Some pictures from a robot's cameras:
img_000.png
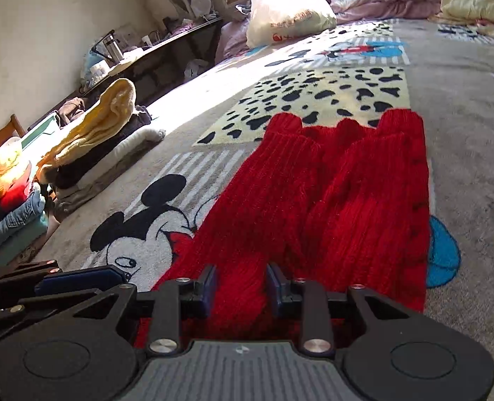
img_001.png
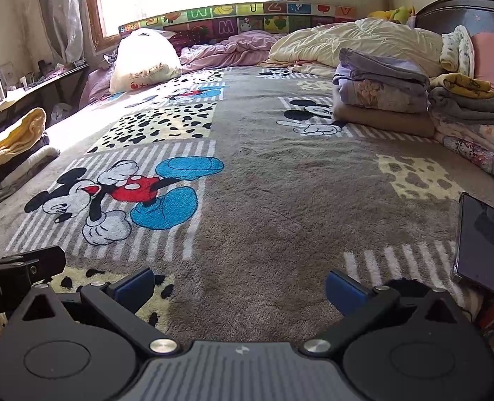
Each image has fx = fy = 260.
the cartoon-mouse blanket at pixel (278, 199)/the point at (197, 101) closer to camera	the cartoon-mouse blanket at pixel (278, 199)
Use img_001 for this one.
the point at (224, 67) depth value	49.3 inches
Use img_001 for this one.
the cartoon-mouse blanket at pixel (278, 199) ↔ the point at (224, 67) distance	45.8 inches
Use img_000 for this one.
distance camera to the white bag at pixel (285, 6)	32.3 inches
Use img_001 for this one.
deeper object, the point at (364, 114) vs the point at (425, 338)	the point at (364, 114)
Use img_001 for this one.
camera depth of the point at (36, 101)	63.3 inches
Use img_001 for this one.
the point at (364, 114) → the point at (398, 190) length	9.9 inches
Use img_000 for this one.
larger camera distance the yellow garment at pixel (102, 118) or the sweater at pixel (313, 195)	the yellow garment
